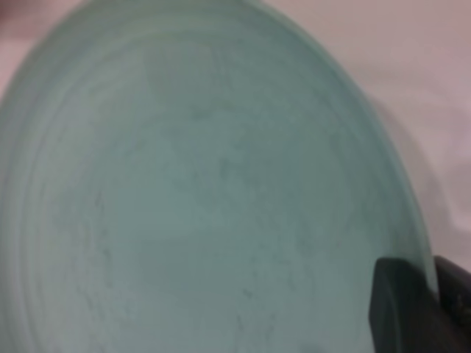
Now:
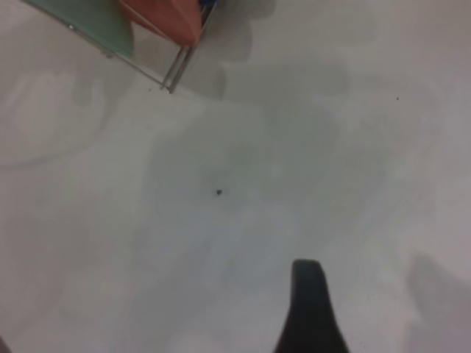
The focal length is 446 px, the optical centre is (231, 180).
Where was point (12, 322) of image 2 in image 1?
out of view
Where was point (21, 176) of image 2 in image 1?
out of view
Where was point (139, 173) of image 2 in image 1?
out of view
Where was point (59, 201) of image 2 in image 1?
out of view
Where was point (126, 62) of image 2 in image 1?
out of view
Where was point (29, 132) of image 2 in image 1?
out of view
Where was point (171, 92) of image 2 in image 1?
out of view
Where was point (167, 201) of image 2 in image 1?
out of view
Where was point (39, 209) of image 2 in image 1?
out of view
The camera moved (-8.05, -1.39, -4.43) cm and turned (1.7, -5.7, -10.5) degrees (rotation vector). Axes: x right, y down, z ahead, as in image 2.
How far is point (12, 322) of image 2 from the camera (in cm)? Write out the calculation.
In image 1: out of view, so can't triangulate
Depth ≈ 42.5 cm
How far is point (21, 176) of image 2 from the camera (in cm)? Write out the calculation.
In image 1: out of view, so can't triangulate
Depth ≈ 45.6 cm
